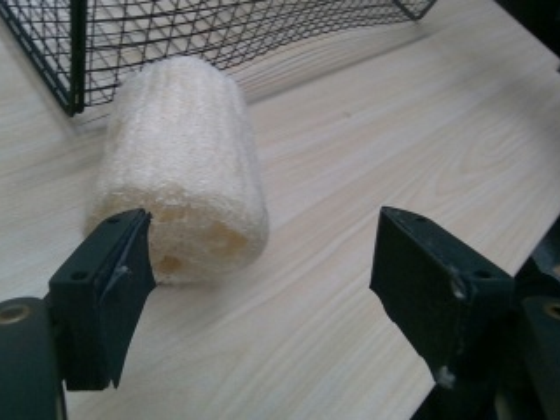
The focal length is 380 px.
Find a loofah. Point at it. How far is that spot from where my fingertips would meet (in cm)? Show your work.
Where the fingertips would meet: pixel (258, 235), depth ~ 11.4 cm
Loofah: pixel (182, 175), depth ~ 11.9 cm
Ahead = object depth - fingertip depth = 11.9 - 11.4 = 0.5 cm
Right of the fingertips ~ -2.3 cm
Down from the fingertips ~ -1.8 cm
Distance = sqrt(ahead**2 + right**2 + down**2) = sqrt(0.5**2 + (-2.3)**2 + (-1.8)**2) = 3.0 cm
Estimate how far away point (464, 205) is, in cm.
26.4
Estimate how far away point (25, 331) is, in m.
0.062
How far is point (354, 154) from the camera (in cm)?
25.1
